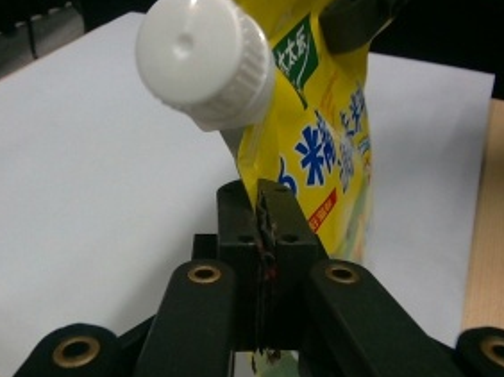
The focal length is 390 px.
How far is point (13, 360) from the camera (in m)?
0.215
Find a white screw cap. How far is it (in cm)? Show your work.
Pixel: (206, 54)
Endpoints: (144, 16), (269, 99)
Span in pixels = sqrt((269 - 144)^2 + (99 - 16)^2) = 150 px
Physical span ≈ 3.3 cm
Depth = focal length * physical span / span in pixels = 390 * 3.3 / 150 = 8.6 cm
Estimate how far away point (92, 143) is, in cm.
35.7
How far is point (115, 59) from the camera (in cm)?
48.1
